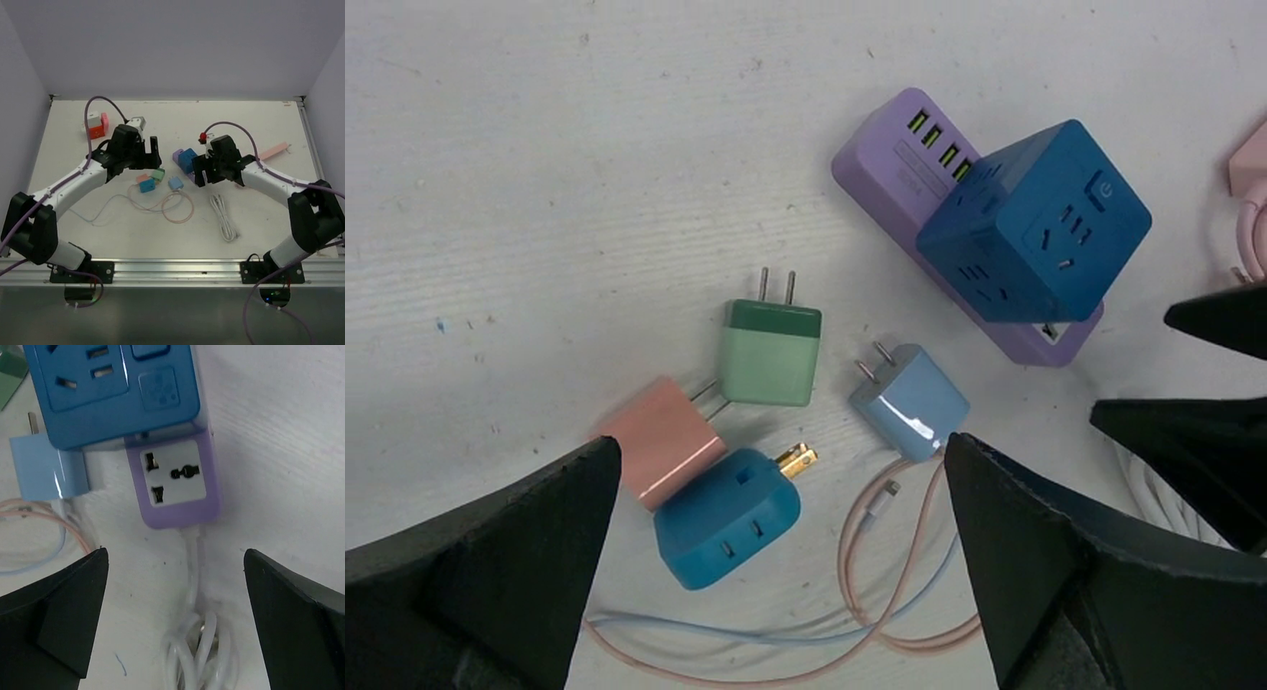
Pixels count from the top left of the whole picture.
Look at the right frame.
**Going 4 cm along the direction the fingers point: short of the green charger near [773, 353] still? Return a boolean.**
true

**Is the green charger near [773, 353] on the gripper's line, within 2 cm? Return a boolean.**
false

